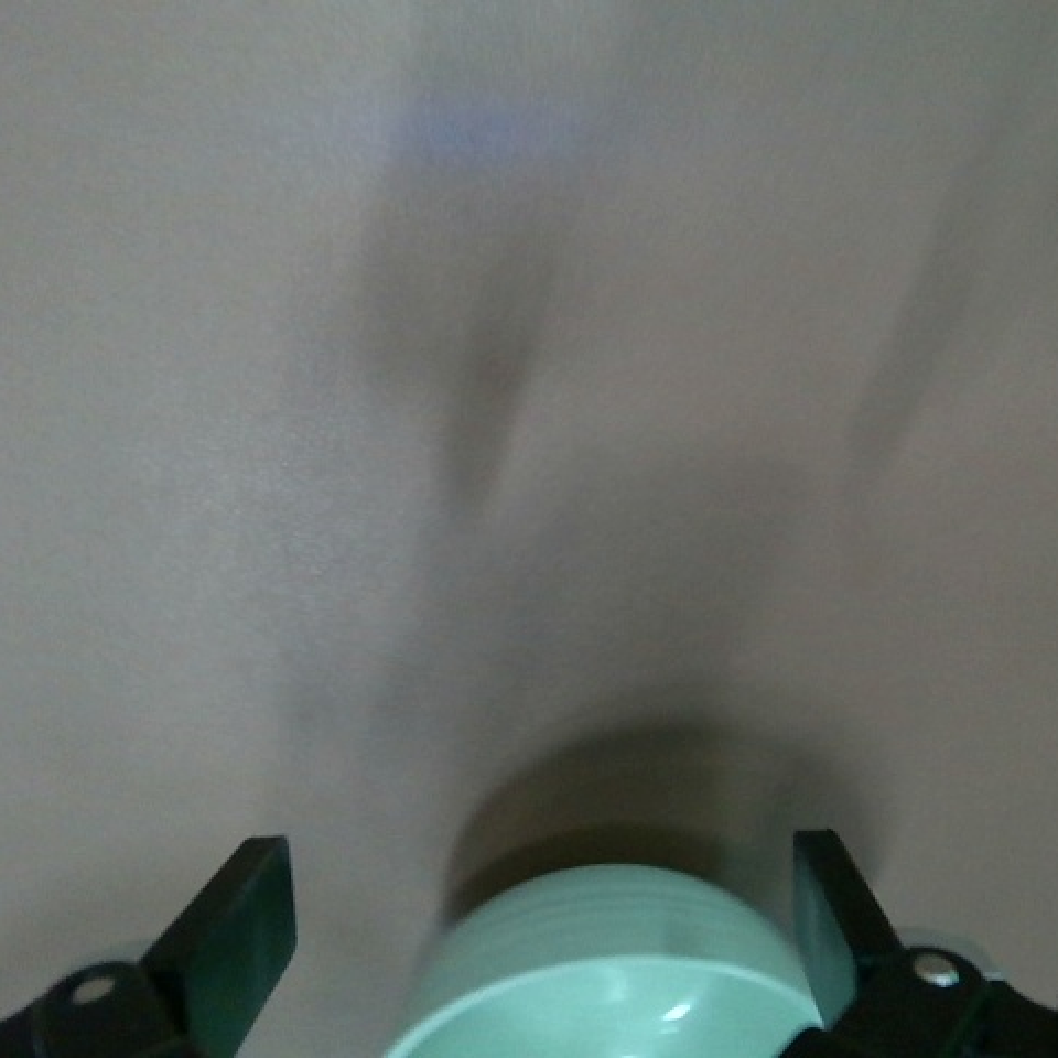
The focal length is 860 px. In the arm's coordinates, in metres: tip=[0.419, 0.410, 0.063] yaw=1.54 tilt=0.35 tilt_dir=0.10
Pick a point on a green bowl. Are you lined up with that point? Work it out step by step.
Green bowl: at (613, 959)
Spot straight below the gripper: (545, 649)
Error right in the picture ≈ 0.014 m
Error up in the picture ≈ -0.049 m
Picture right, in the arm's axes = (cos(yaw), sin(yaw)) = (cos(1.54), sin(1.54)) = (0.031, 1.000)
Picture up, in the arm's axes = (-sin(yaw), cos(yaw)) = (-1.000, 0.031)
Move = error right × picture right + error up × picture up = 0.014 × (0.031, 1.000) + (-0.049) × (-1.000, 0.031) = (0.049, 0.012) m
Target = tip + move = (0.419, 0.410) + (0.049, 0.012) = (0.468, 0.422) m
Distance to move = √(0.049² + 0.012²) = 0.050 m
Lined up (within 0.02 m)? 0.050 ≥ 0.02, so no
